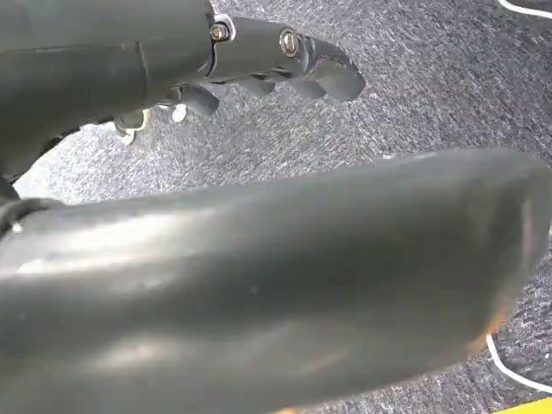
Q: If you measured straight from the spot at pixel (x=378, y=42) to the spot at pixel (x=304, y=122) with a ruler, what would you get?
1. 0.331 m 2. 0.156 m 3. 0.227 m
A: 2.
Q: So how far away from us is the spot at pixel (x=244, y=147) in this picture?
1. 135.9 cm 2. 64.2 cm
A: 2.
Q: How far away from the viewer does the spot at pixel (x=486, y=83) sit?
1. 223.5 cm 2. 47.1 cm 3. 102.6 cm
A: 2.
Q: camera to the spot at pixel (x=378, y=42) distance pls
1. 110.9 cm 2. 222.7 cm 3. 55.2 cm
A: 3.
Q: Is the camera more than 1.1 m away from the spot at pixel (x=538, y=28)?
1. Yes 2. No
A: 2.
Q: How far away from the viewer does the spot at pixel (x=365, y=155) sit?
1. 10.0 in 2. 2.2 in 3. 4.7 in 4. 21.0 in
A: 4.
